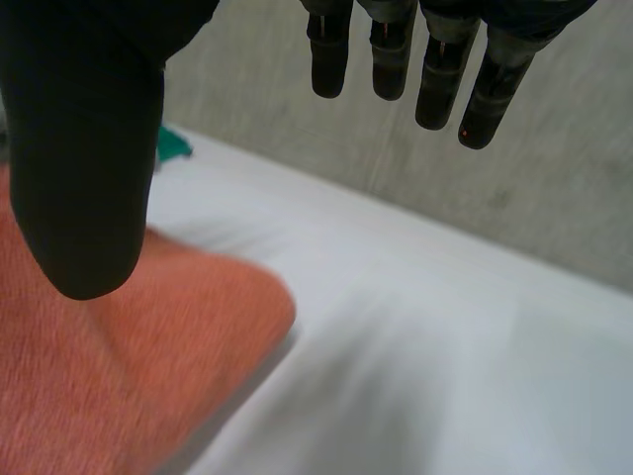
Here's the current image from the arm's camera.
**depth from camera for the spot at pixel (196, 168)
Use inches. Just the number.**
24.3

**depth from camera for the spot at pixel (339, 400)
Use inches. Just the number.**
9.8

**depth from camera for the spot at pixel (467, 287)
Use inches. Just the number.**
17.3

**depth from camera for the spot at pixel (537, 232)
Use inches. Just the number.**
23.1

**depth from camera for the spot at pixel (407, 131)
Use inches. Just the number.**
25.3

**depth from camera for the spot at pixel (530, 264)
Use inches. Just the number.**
22.4

